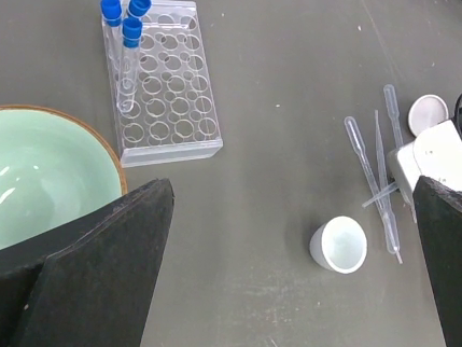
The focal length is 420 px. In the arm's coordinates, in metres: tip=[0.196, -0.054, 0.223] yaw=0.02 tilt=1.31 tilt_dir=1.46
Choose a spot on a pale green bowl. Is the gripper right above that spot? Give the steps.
Pale green bowl: pixel (14, 182)
Spot straight below the gripper: (174, 256)
Offset right in the image: about -0.115 m
Offset up in the image: about 0.037 m
Image right, in the arm's axes = (cos(yaw), sin(yaw)) = (cos(0.02), sin(0.02)) = (1.000, 0.020)
Image up, in the arm's axes = (-sin(yaw), cos(yaw)) = (-0.020, 1.000)
Move = offset right * image right + offset up * image up = -0.115 * (1.000, 0.020) + 0.037 * (-0.020, 1.000) = (-0.116, 0.035) m
Goal = tip + move = (0.196, -0.054) + (-0.116, 0.035) = (0.080, -0.019) m
Distance to move = sqrt((-0.116)^2 + 0.035^2) = 0.121 m
Lined up (within 0.02 m)? 0.121 >= 0.02, so no
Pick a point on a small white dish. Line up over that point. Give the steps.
Small white dish: pixel (339, 245)
Spot straight below the gripper: (174, 256)
Offset right in the image: about 0.139 m
Offset up in the image: about 0.016 m
Image right, in the arm's axes = (cos(yaw), sin(yaw)) = (cos(0.02), sin(0.02)) = (1.000, 0.020)
Image up, in the arm's axes = (-sin(yaw), cos(yaw)) = (-0.020, 1.000)
Move = offset right * image right + offset up * image up = 0.139 * (1.000, 0.020) + 0.016 * (-0.020, 1.000) = (0.139, 0.019) m
Goal = tip + move = (0.196, -0.054) + (0.139, 0.019) = (0.335, -0.035) m
Distance to move = sqrt(0.139^2 + 0.019^2) = 0.140 m
Lined up already (within 0.02 m)? 0.140 >= 0.02, so no
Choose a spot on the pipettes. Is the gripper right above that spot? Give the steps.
Pipettes: pixel (380, 167)
Spot straight below the gripper: (174, 256)
Offset right in the image: about 0.202 m
Offset up in the image: about 0.102 m
Image right, in the arm's axes = (cos(yaw), sin(yaw)) = (cos(0.02), sin(0.02)) = (1.000, 0.020)
Image up, in the arm's axes = (-sin(yaw), cos(yaw)) = (-0.020, 1.000)
Move = offset right * image right + offset up * image up = 0.202 * (1.000, 0.020) + 0.102 * (-0.020, 1.000) = (0.200, 0.106) m
Goal = tip + move = (0.196, -0.054) + (0.200, 0.106) = (0.396, 0.052) m
Distance to move = sqrt(0.200^2 + 0.106^2) = 0.226 m
Lined up (within 0.02 m)? 0.226 >= 0.02, so no
